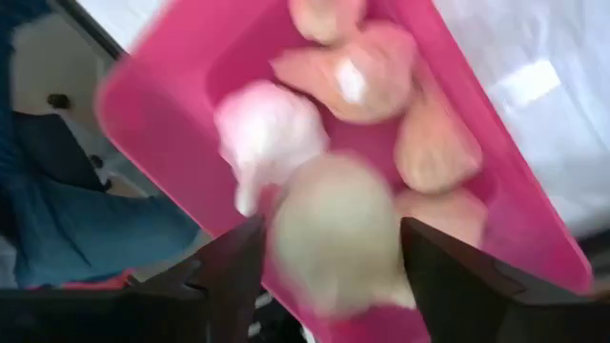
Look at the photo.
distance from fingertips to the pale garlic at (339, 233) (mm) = 9
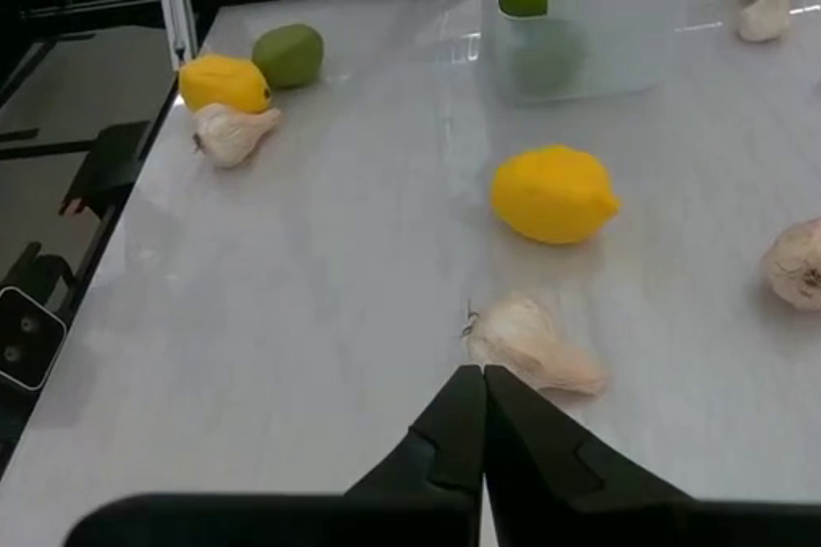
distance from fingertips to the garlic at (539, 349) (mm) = 116
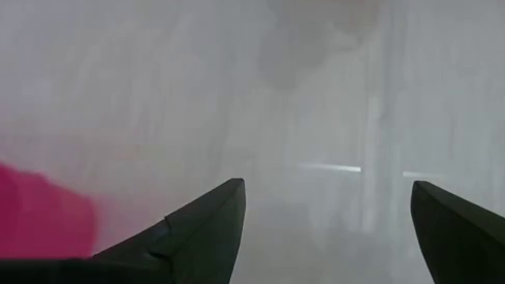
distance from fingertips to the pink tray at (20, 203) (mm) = 127
